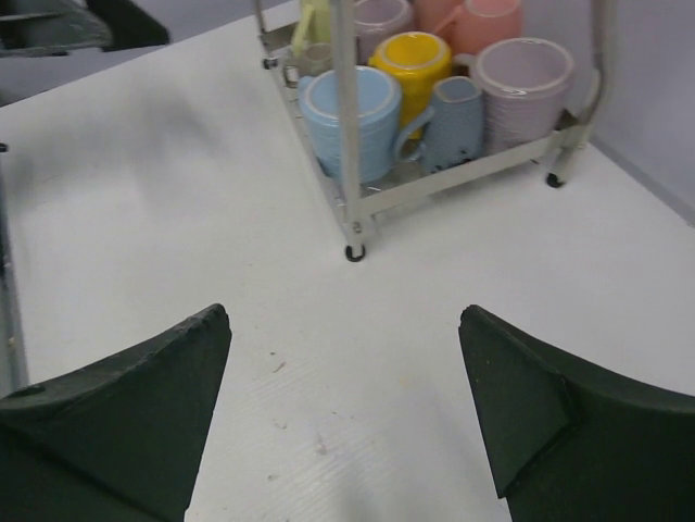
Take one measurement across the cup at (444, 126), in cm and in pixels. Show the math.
True span: about 8.3 cm
Endpoints: (437, 83), (451, 166)
Span in pixels = sqrt((451 - 437)^2 + (166 - 83)^2) = 84 px
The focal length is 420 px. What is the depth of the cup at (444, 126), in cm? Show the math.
Distance = focal length * true span / span in pixels = 420 * 8.3 / 84 = 41.5 cm
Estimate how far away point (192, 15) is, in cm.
77.1
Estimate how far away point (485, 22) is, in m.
0.443
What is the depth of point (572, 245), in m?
0.464
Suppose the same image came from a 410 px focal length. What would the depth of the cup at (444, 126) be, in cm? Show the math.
Distance = focal length * true span / span in pixels = 410 * 8.3 / 84 = 40.5 cm
